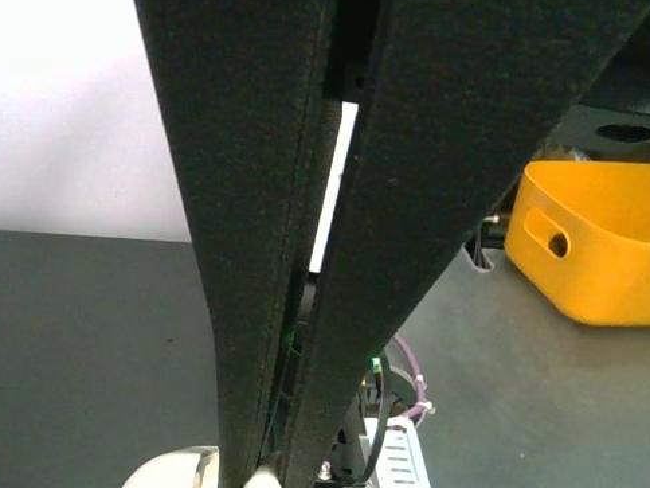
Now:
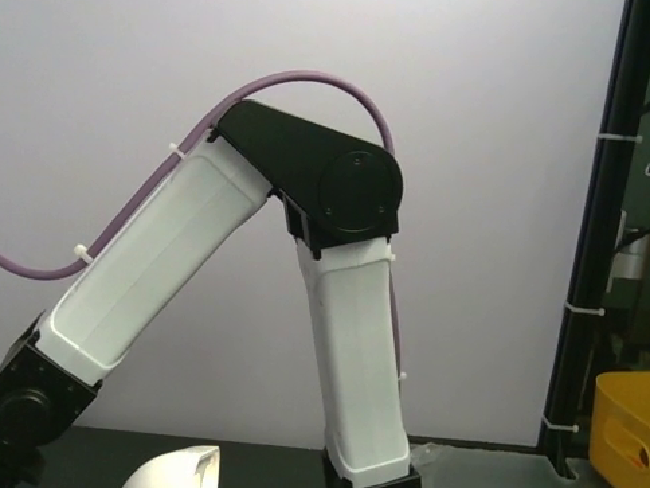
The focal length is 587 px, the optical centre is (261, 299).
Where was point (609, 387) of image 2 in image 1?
[536, 176]
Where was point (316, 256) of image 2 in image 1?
moved
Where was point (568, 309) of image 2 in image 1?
hidden
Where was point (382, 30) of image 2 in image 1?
out of view
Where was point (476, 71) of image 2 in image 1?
out of view
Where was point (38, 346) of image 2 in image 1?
moved
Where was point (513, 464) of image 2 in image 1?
hidden
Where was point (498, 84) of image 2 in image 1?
out of view
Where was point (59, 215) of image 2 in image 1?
out of view
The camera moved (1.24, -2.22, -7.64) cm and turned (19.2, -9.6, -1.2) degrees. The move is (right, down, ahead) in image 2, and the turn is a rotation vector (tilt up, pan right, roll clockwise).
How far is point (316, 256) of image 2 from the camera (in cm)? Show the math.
Match in image 1: it moved, so can't triangulate
Depth by eye ≈ 38.5 cm
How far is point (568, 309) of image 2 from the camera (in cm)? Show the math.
Match in image 1: hidden, so can't triangulate
Depth by eye ≈ 73.4 cm
